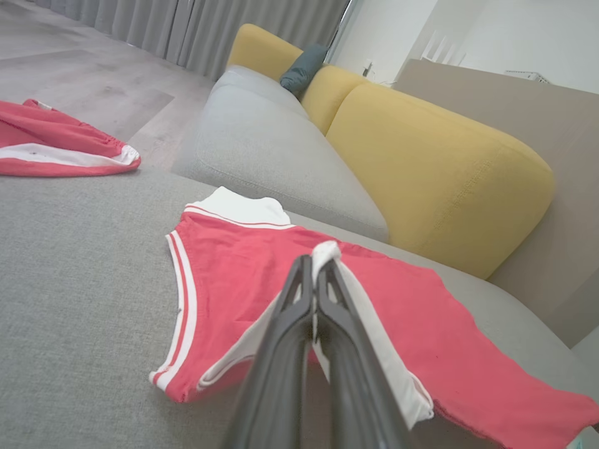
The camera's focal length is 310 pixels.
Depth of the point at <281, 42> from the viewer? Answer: 2.66 m
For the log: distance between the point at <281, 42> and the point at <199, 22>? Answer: 1.20 m
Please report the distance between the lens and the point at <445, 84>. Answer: 1.40 m
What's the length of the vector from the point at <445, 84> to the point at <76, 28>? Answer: 3.21 m
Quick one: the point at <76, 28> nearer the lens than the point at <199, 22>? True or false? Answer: True
